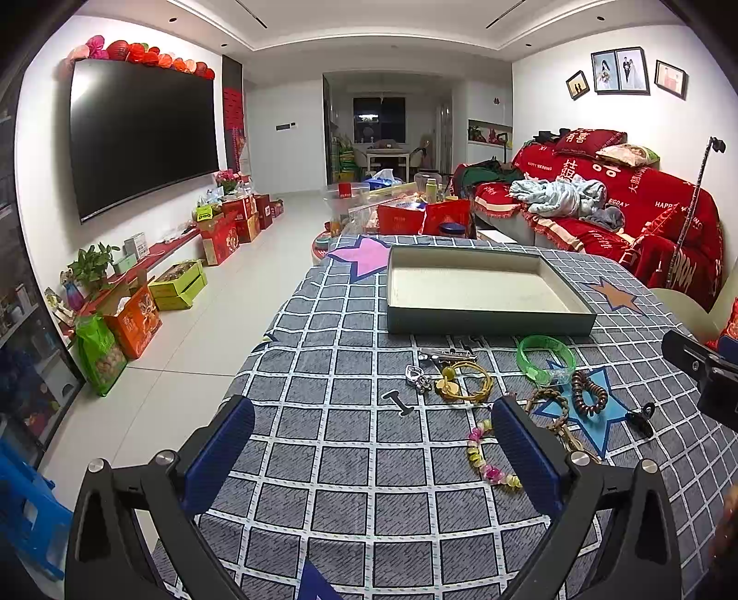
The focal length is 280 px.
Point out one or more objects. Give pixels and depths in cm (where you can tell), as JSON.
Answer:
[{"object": "empty grey-green tray", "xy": [489, 322], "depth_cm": 31.8}, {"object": "brown coil bracelet", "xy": [589, 393]}, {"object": "gold bangle", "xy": [464, 381]}, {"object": "pastel bead bracelet", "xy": [489, 455]}, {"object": "green bangle", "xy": [545, 359]}, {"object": "floor", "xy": [194, 333], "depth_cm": 129.6}]

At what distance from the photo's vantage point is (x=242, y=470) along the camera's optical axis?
0.617ft

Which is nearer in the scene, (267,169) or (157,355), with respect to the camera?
(157,355)

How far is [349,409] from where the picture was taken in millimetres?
246

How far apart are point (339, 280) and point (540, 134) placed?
3.225 m

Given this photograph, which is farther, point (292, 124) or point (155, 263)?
point (292, 124)

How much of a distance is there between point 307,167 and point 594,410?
16.882ft

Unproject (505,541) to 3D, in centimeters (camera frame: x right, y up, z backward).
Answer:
(9.2, -15.5, -13.3)

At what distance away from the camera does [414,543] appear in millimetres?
143

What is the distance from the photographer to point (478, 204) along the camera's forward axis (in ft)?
7.862

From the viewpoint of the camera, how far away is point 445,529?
0.150 m

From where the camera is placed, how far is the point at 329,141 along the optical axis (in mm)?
4435

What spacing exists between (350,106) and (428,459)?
6.131 metres

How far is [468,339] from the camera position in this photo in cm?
32.6

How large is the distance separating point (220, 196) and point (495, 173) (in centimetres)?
285.5

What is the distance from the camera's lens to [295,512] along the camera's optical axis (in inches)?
6.41

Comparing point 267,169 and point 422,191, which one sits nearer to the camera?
point 422,191

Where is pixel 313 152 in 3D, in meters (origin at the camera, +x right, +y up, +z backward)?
(-1.016, 2.812, -4.253)
